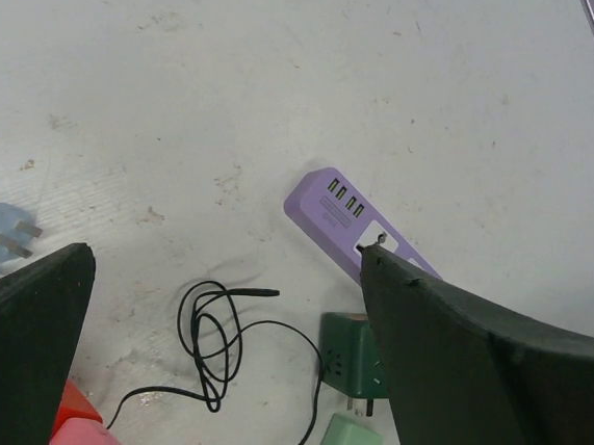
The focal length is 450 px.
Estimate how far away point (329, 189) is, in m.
0.374
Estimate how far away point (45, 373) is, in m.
0.114
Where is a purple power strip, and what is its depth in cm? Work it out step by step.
Position in the image: (327, 206)
Opposite edges: (336, 261), (381, 216)
Size in the image = √((381 - 336)² + (261 - 216)²) = 64 px
Physical size ≈ 5.4 cm
Distance from the camera = focal length × physical size / size in the image = 450 × 5.4 / 64 = 38.0 cm
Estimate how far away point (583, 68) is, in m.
0.538
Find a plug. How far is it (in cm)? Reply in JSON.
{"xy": [349, 348], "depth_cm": 34.4}
